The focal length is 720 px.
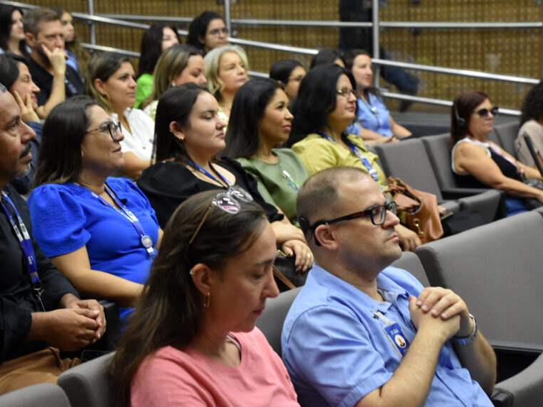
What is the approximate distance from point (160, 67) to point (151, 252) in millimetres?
2090

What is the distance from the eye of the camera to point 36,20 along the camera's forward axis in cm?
471

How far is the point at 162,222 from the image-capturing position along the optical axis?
8.77 ft

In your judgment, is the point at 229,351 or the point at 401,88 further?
the point at 401,88

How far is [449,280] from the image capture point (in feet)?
7.30

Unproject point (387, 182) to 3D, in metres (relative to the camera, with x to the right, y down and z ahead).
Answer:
(0.68, -0.12, 4.21)

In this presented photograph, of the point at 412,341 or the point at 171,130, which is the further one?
the point at 171,130

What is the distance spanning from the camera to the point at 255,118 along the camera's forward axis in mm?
3184

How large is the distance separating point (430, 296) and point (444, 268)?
1.70ft

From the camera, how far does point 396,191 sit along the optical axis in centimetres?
356

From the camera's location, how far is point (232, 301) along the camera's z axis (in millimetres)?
1386

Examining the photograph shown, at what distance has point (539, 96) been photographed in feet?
17.0

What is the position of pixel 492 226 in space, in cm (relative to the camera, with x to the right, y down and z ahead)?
(76, 8, 250)

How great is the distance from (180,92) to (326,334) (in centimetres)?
150

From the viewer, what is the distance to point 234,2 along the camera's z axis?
696 centimetres

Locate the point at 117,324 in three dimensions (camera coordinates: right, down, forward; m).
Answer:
(-0.45, 0.36, 2.12)

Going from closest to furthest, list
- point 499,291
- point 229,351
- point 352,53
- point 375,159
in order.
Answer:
point 229,351 < point 499,291 < point 375,159 < point 352,53

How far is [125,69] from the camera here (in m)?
3.83

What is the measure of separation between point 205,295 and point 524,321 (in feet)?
4.67

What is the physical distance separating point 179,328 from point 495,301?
51.9 inches

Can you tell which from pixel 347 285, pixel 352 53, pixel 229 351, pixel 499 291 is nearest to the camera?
pixel 229 351

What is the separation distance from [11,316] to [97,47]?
19.4 ft

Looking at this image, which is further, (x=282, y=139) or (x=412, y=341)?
(x=282, y=139)
